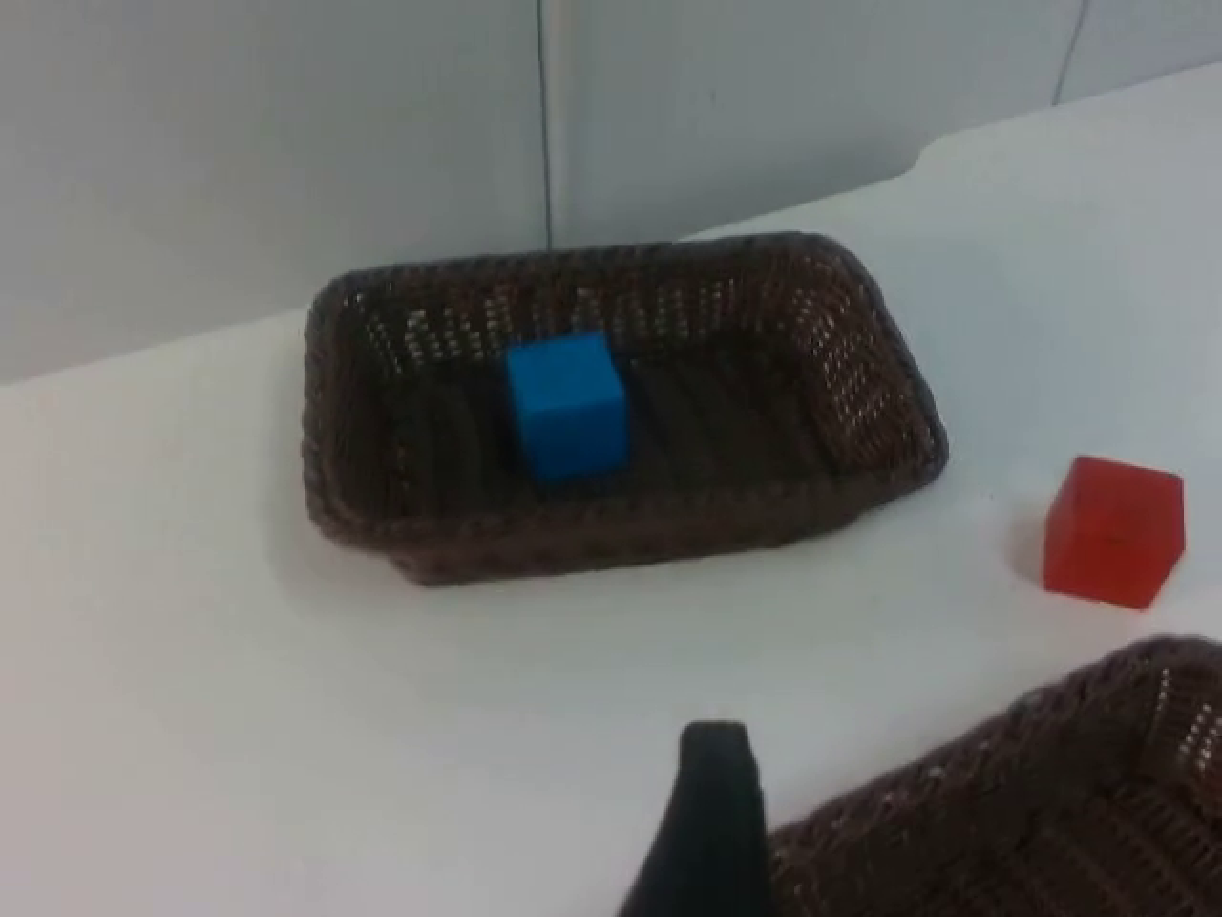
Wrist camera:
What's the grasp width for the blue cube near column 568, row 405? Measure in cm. Width-wise, the blue cube near column 568, row 405 comes in at 5.5 cm.
